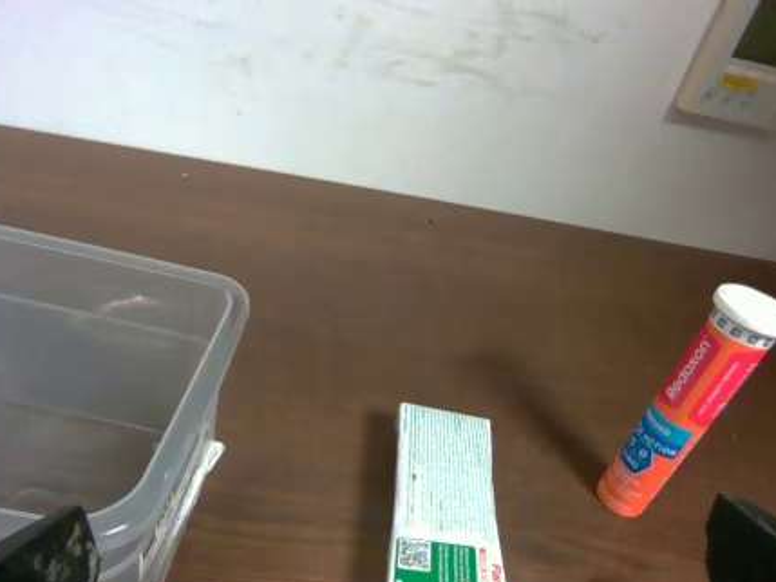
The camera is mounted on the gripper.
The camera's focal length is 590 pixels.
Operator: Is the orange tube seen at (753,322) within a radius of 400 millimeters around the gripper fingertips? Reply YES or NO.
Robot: YES
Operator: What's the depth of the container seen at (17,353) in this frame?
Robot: 274 millimeters
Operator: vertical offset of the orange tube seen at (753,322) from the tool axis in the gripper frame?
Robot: 29 millimeters down
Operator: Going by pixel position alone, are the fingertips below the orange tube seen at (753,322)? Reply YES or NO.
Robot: YES
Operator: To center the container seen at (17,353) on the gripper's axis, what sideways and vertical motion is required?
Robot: 170 millimeters to the left, 55 millimeters down
